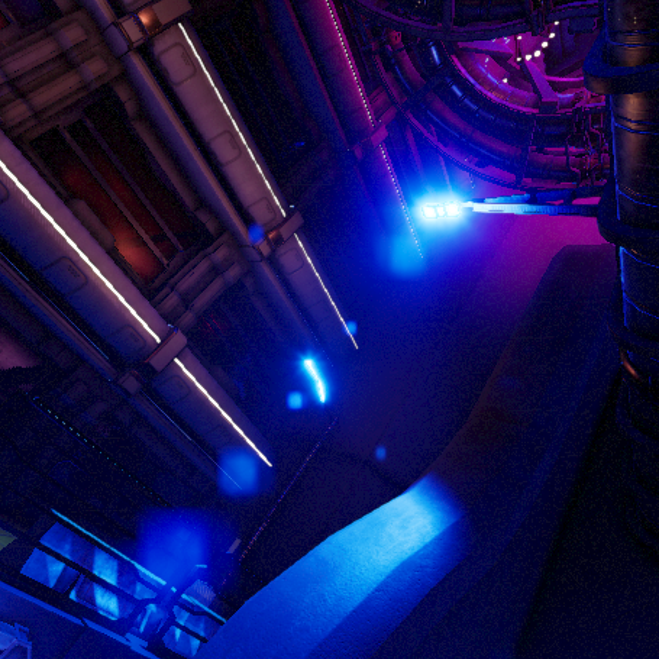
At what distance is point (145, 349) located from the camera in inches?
385

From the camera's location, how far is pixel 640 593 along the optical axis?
8.45 m

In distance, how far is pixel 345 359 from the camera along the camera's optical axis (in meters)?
14.8

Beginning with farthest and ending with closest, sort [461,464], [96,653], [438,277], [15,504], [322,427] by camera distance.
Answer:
[438,277] → [322,427] → [15,504] → [461,464] → [96,653]

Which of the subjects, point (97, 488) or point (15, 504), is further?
point (97, 488)

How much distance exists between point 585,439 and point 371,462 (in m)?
5.00

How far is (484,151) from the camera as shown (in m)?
15.0

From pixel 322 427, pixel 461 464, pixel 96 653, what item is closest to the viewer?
pixel 96 653

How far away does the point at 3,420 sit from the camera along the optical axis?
8.96 meters

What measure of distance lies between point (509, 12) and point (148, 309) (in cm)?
955

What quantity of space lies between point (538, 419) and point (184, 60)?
32.5 ft

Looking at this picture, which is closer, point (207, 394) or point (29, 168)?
point (29, 168)

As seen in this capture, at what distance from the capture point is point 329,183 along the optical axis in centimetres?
1456

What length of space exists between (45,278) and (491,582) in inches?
370

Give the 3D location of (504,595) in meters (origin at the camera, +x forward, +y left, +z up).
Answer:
(7.68, -3.00, -4.59)

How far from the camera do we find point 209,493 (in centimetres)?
1233

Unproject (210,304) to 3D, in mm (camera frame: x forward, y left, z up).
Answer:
(12215, 3129, 604)

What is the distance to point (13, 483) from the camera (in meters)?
8.73

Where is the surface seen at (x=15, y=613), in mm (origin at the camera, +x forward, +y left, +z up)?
(3706, 2630, -2380)

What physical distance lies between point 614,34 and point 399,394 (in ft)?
31.6

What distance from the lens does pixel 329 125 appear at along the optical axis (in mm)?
14009

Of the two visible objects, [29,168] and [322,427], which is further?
[322,427]

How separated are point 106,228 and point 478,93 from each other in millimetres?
10482
